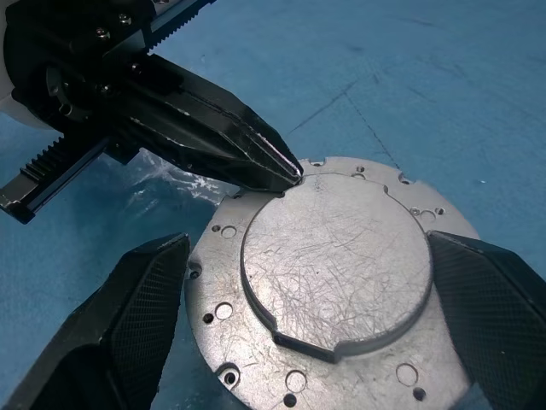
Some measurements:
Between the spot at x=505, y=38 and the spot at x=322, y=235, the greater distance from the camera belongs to the spot at x=505, y=38.
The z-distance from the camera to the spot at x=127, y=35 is four inches.
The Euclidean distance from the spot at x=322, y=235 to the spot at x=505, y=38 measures nine inches.
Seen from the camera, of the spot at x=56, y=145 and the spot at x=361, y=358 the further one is the spot at x=56, y=145.
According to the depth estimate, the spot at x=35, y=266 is six inches from the camera.
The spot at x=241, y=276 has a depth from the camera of four inches.
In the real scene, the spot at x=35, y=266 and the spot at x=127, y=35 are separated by four inches, point to point.
